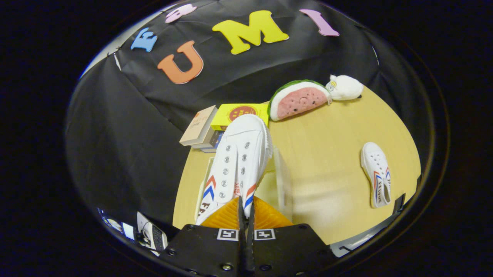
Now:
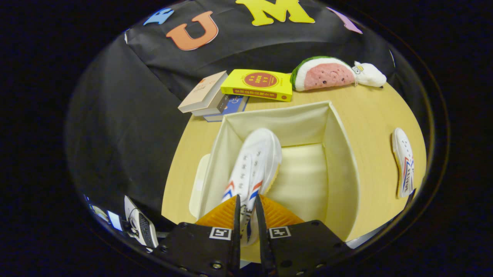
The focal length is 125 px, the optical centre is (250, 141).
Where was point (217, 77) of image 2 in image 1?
[208, 113]
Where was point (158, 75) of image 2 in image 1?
[158, 107]
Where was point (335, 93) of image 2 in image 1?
[307, 117]
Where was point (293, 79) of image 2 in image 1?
[269, 110]
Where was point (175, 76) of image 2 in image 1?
[173, 108]
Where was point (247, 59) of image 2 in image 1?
[233, 89]
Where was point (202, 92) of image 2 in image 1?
[197, 129]
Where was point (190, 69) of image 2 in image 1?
[185, 102]
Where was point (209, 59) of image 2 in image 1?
[200, 94]
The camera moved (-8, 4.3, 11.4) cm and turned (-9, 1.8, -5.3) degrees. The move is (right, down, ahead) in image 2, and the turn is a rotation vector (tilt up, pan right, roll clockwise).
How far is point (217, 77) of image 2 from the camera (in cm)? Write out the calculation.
Match in image 1: (208, 113)
Lens distortion: too large to triangulate
Depth by eye ~ 48.6 cm
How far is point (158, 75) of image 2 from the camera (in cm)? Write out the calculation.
Match in image 1: (158, 107)
Lens distortion: too large to triangulate
Depth by eye ~ 56.4 cm
